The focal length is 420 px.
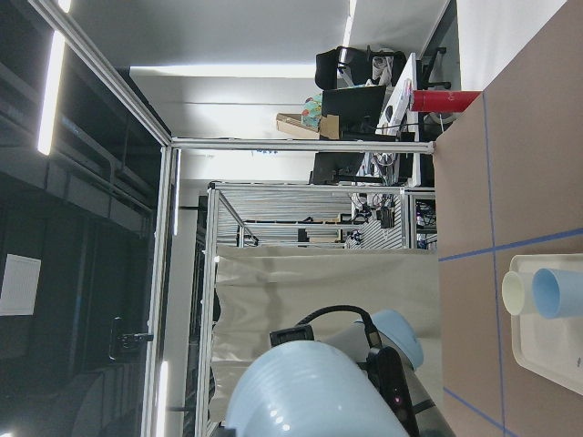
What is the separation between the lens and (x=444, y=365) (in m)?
1.311

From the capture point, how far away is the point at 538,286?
0.664 m

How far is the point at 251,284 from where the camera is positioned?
1950 millimetres

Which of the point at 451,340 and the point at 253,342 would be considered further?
the point at 253,342

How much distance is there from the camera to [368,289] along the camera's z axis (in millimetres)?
1921

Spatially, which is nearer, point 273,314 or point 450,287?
point 450,287

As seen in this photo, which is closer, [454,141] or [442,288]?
[454,141]

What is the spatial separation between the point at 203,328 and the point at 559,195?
1.546 m

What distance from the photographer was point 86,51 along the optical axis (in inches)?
33.70

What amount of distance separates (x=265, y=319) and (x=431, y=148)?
1.040 meters

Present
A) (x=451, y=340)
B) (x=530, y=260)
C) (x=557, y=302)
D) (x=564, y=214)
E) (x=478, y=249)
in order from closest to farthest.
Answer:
(x=557, y=302), (x=564, y=214), (x=530, y=260), (x=478, y=249), (x=451, y=340)

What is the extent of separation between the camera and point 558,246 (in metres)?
0.743

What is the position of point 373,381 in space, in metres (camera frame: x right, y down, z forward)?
(0.062, 0.127, 0.323)

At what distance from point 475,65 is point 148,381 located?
142.4cm

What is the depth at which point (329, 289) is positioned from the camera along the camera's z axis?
6.324 feet

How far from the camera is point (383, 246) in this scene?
93.52 inches

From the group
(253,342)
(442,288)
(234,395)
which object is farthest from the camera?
(253,342)

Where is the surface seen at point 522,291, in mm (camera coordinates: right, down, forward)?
(388, 126, 711)

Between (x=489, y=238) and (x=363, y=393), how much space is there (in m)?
0.937

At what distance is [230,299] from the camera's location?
1.942 metres

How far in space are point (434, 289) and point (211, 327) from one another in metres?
1.025

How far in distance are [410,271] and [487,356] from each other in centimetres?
91.2

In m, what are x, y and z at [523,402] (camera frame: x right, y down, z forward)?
(0.464, 0.374, 0.844)
